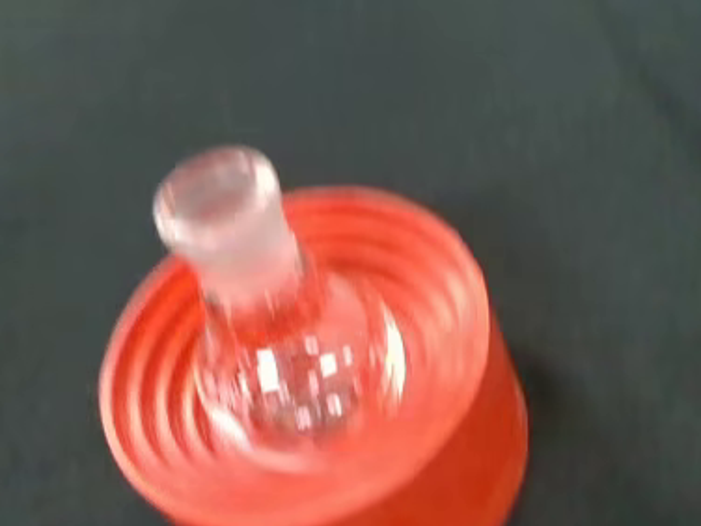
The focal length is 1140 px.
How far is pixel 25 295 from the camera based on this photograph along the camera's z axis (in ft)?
1.220

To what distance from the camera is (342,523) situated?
0.763ft

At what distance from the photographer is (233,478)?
25.9 centimetres

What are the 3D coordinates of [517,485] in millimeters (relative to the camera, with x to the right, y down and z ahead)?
(40, 54, 274)

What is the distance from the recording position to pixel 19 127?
16.95 inches

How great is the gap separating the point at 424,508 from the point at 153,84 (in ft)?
0.765

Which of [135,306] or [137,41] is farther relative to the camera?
[137,41]

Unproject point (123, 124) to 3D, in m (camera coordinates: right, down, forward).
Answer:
(-0.082, -0.051, 0.413)

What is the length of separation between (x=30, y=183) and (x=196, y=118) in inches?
2.56

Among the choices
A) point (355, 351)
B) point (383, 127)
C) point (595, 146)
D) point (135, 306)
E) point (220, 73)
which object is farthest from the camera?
point (220, 73)

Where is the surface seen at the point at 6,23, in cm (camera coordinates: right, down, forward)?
(-14.4, -10.1, 47.9)

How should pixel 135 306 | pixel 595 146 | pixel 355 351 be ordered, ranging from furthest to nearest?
pixel 595 146 → pixel 135 306 → pixel 355 351

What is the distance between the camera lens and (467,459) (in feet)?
0.805

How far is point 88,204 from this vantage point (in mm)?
392

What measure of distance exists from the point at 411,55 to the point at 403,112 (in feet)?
0.090

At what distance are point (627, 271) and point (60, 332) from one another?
173 millimetres

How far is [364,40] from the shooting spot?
40.2 centimetres

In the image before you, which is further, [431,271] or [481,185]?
[481,185]

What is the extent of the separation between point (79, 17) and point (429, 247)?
0.253 meters

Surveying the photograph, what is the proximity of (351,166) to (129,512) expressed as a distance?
0.130 metres

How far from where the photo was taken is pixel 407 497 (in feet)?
0.774

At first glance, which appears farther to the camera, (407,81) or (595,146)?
(407,81)

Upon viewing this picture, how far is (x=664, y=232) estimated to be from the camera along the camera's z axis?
1.025 ft
